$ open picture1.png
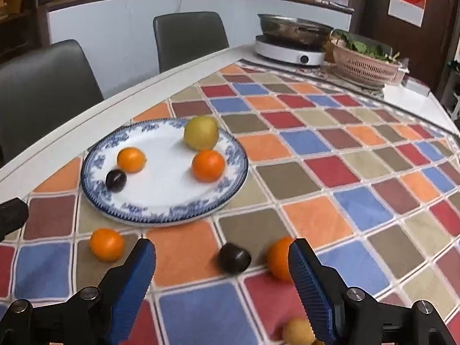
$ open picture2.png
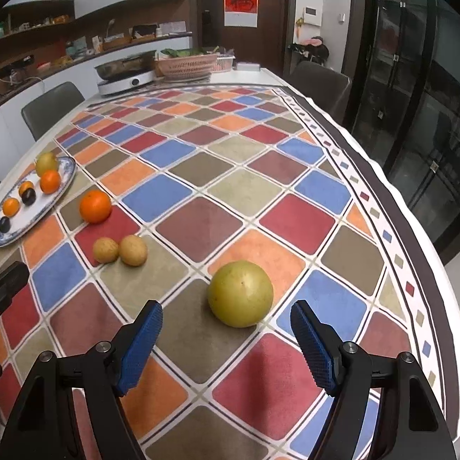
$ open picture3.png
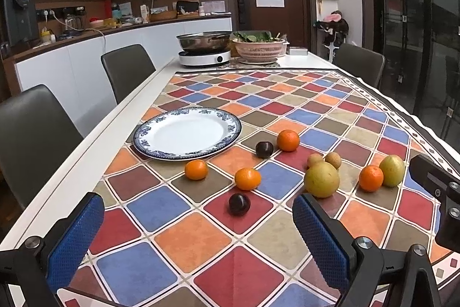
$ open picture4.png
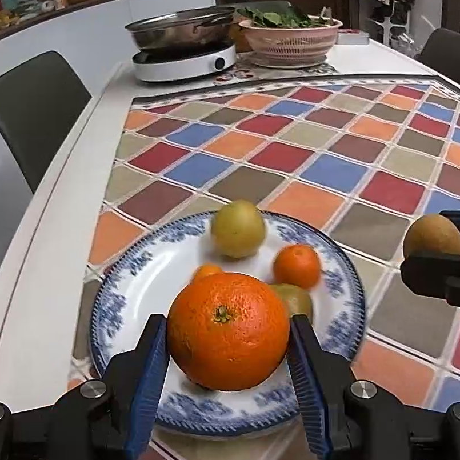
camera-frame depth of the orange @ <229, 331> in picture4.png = 10.5 cm
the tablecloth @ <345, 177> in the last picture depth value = 39.4 cm
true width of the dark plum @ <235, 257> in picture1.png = 3.0 cm
